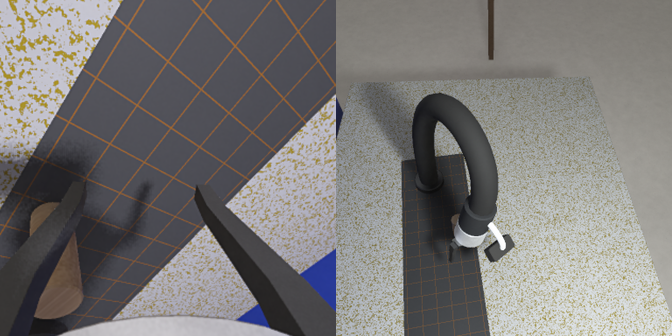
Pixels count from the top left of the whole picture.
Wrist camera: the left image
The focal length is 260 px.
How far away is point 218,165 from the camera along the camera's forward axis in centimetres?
26.0

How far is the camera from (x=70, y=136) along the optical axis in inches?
7.20

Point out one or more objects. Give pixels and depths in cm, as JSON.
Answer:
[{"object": "cylinder", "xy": [64, 276], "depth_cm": 15.2}]

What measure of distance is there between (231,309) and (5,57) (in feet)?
1.59

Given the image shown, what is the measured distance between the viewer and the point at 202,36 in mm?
185

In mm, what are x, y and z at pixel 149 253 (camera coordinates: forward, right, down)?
(294, -24, 99)

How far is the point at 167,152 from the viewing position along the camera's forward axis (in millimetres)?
227

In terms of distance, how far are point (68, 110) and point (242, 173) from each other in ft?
0.61

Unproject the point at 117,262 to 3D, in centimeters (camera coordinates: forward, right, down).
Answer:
(28.2, -5.9, 10.7)

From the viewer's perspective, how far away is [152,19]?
0.543ft

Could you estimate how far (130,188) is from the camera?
0.762ft

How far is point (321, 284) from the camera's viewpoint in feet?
1.73

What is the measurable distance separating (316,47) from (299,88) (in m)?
0.03

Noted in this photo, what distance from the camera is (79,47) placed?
15.5 cm
